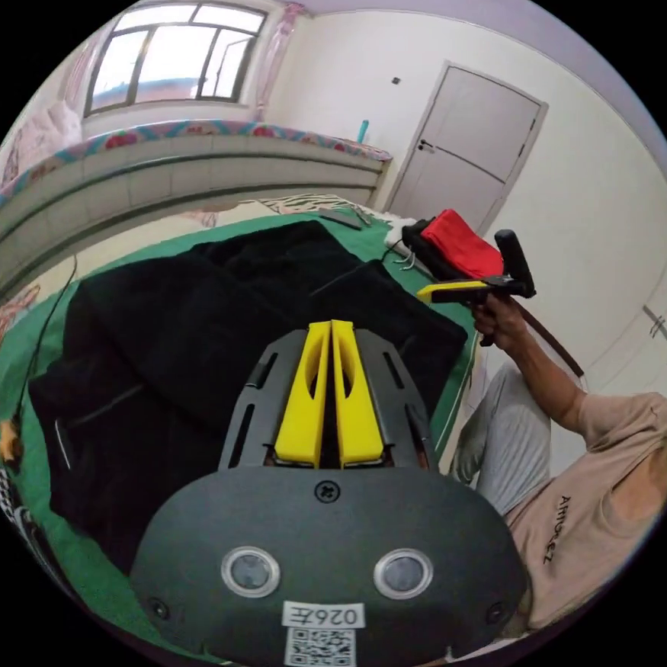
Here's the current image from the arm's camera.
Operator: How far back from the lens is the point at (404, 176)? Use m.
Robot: 2.156m
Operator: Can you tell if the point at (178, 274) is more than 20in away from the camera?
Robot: no
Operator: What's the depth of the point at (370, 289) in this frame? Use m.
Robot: 0.520m
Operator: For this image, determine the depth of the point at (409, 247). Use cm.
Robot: 78.4cm
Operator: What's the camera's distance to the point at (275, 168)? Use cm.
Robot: 127.1cm
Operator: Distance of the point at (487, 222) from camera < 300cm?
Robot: yes
